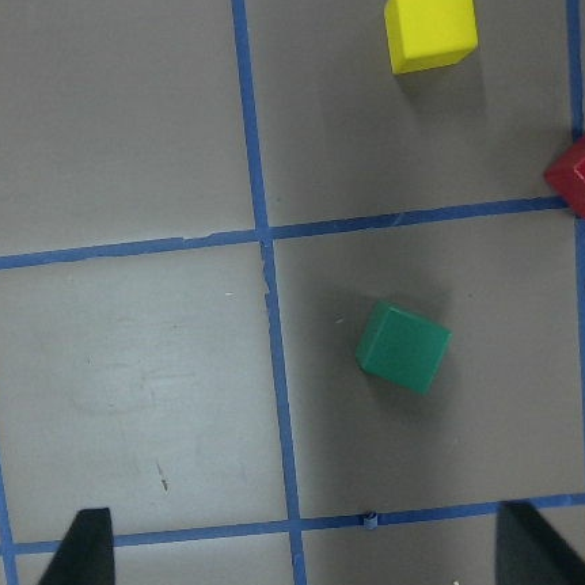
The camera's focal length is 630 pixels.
Question: to point at the yellow block @ column 429, row 12 how must the gripper move in left right and up down
Measure in centimetres.
Answer: Right 10 cm, up 21 cm

Question: Should the TCP slide left or right to align with the green block @ column 402, row 345?
Answer: Right

Question: How much approach distance remains between the fingertips and the yellow block @ column 429, row 12 in centimetres?
Answer: 28 cm

